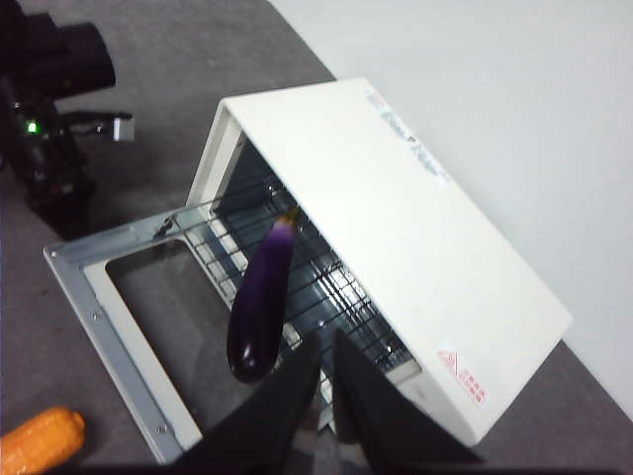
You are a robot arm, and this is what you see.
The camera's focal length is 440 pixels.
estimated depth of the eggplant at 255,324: 39.1 cm.
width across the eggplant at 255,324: 4.7 cm.
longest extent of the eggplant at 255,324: 15.4 cm.
